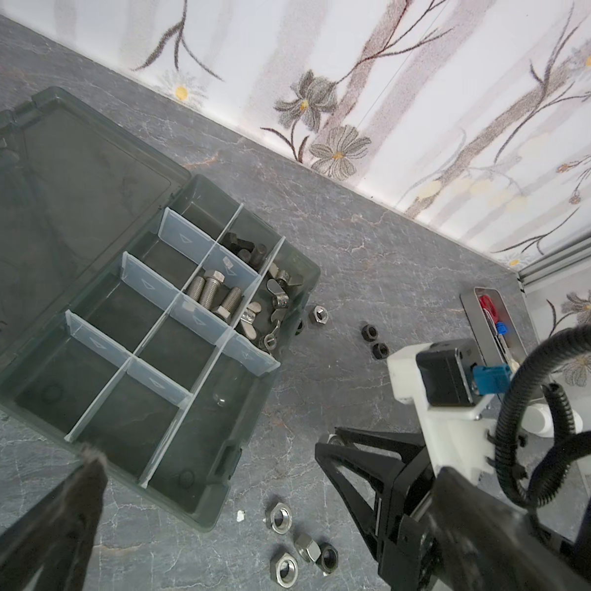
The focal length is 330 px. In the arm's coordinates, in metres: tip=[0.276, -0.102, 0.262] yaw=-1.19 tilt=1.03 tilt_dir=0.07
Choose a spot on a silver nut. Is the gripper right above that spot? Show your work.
Silver nut: at (284, 569)
Going straight down, the gripper lands at: (139, 483)
Error right in the picture ~ 0.149 m
Error up in the picture ~ -0.071 m
Picture right, in the arm's axes = (cos(yaw), sin(yaw)) = (cos(-1.19), sin(-1.19)) = (0.372, -0.928)
Picture up, in the arm's axes = (-sin(yaw), cos(yaw)) = (0.928, 0.372)
Move = error right * picture right + error up * picture up = 0.149 * (0.372, -0.928) + (-0.071) * (0.928, 0.372) = (-0.010, -0.165) m
New position = tip + move = (0.276, -0.102) + (-0.010, -0.165) = (0.266, -0.267) m
Length of the move = sqrt((-0.010)**2 + (-0.165)**2) = 0.165 m
Lined up (within 0.02 m)? 0.165 >= 0.02, so no
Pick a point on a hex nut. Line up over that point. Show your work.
Hex nut: at (278, 520)
Going straight down, the gripper lands at: (139, 483)
Error right in the picture ~ 0.143 m
Error up in the picture ~ -0.033 m
Picture right, in the arm's axes = (cos(yaw), sin(yaw)) = (cos(-1.19), sin(-1.19)) = (0.372, -0.928)
Picture up, in the arm's axes = (-sin(yaw), cos(yaw)) = (0.928, 0.372)
Move = error right * picture right + error up * picture up = 0.143 * (0.372, -0.928) + (-0.033) * (0.928, 0.372) = (0.023, -0.145) m
New position = tip + move = (0.276, -0.102) + (0.023, -0.145) = (0.299, -0.247) m
Length of the move = sqrt(0.023**2 + (-0.145)**2) = 0.147 m
Lined up to begin with (within 0.02 m)? 0.147 >= 0.02, so no
